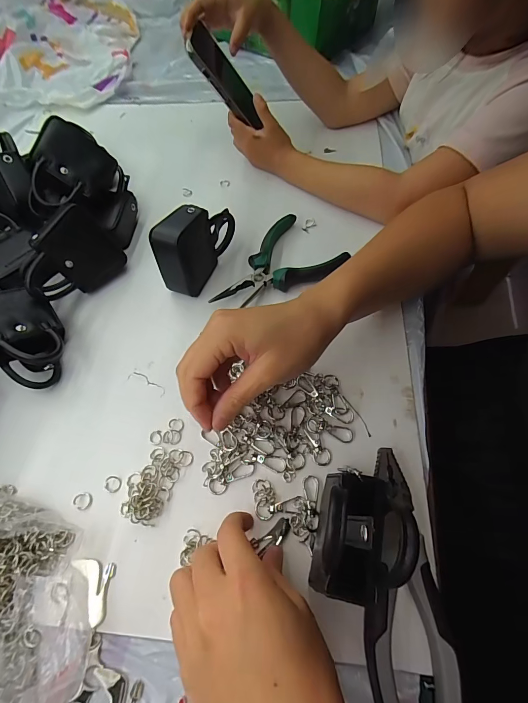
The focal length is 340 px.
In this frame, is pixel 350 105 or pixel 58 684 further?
pixel 350 105

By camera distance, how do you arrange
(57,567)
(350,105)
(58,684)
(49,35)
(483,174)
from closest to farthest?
(58,684) → (57,567) → (483,174) → (350,105) → (49,35)

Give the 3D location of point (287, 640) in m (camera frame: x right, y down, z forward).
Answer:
(0.012, 0.145, 0.171)

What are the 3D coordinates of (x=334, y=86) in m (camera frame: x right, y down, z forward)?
(0.097, -0.361, 0.458)

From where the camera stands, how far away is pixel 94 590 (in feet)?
0.81

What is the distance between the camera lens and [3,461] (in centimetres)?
29.9

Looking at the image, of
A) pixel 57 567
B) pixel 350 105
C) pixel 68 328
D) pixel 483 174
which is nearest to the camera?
pixel 57 567

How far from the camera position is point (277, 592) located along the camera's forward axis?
18.7 centimetres

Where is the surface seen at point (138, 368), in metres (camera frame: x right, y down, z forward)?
(-0.123, 0.017, 0.334)

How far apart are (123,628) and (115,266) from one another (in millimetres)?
326

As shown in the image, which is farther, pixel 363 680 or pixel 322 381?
pixel 322 381

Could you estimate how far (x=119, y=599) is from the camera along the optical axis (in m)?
0.25

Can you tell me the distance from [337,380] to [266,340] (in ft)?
0.38

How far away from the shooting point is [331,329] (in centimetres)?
24.8

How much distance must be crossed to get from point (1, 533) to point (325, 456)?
255 mm

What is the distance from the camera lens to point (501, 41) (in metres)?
0.36

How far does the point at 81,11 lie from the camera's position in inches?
28.41

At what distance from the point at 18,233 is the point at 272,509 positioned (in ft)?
1.32

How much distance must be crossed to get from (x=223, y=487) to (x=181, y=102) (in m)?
0.63

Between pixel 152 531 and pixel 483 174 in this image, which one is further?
pixel 483 174

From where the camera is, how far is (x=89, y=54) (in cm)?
63.6

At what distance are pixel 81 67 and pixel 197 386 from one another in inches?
29.75

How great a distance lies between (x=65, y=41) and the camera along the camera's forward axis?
69.3cm
